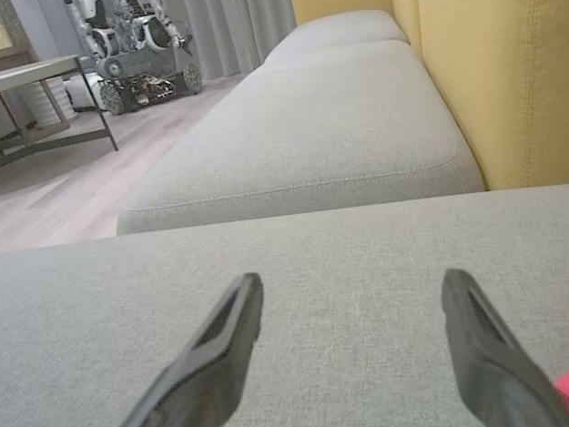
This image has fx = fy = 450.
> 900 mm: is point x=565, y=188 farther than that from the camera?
no
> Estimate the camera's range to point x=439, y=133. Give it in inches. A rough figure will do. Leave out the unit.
26
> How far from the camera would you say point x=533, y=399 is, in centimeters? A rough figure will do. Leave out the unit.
6
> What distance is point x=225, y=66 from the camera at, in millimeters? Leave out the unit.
3841
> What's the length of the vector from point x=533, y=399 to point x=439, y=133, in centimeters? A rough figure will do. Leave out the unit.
65
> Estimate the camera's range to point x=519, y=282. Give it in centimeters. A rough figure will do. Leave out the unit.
27
